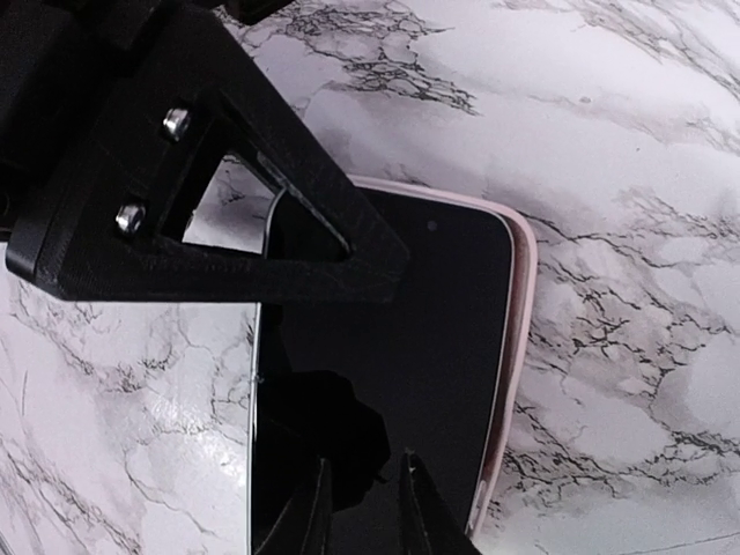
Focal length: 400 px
**Question:** Estimate how far the surface at (44, 468) lies from the surface at (675, 500) in the physical scene. Measure in mm. Just the number.
**Answer:** 318

**Question:** camera to the surface at (490, 139) distance pls
Measure in mm. Just the number.
**Answer:** 159

**Question:** Order the surface at (22, 368) and the surface at (675, 500) by distance to the camera: which is closest?
**Answer:** surface at (675, 500)

**Question:** Which is at less depth: the surface at (268, 335) or the surface at (44, 468)?
**Answer:** surface at (268, 335)

**Question:** Straight-line distance, the surface at (296, 215) to the surface at (15, 278)? Measure in mm. Just the number.
**Answer:** 238

**Question:** The surface at (296, 215) — depth? Measure in mm. Just the number.
**Answer:** 97

